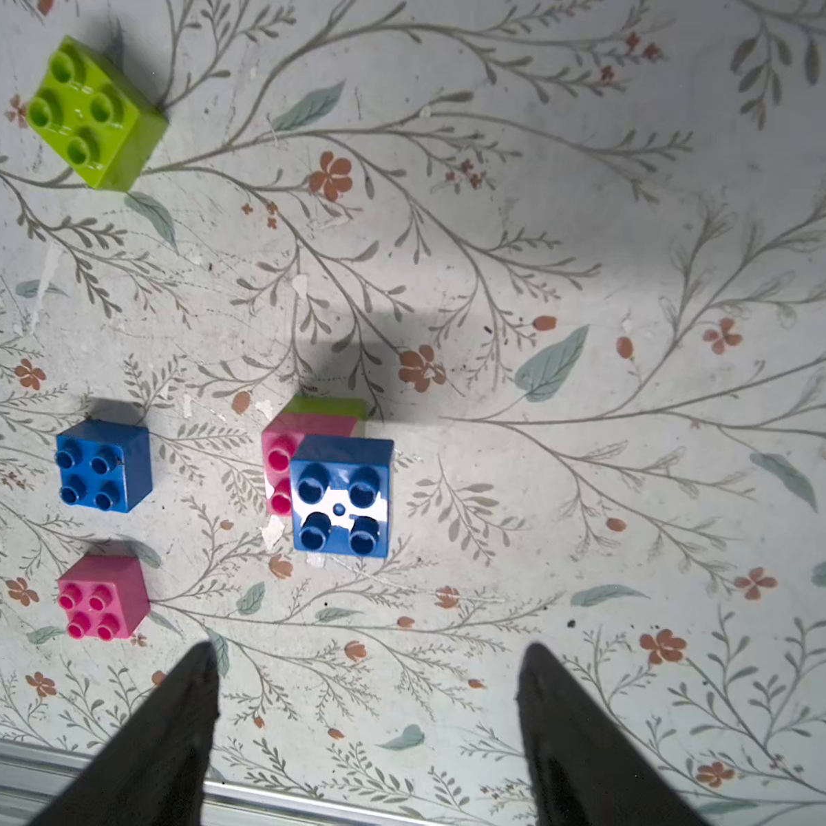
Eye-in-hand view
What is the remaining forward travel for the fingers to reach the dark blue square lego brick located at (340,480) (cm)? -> Around 5.6 cm
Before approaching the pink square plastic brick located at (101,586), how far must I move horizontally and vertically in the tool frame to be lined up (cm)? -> 13.2 cm left / 8.5 cm down
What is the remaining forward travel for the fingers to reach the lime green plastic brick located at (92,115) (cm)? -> Around 11.7 cm
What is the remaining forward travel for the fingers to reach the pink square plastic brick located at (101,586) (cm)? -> Around 9.9 cm
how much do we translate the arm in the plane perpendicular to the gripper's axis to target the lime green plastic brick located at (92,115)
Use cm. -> 9.6 cm left / 9.9 cm up
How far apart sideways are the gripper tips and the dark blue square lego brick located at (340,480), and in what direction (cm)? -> 1.1 cm left
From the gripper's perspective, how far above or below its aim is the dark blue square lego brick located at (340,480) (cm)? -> 0.4 cm up
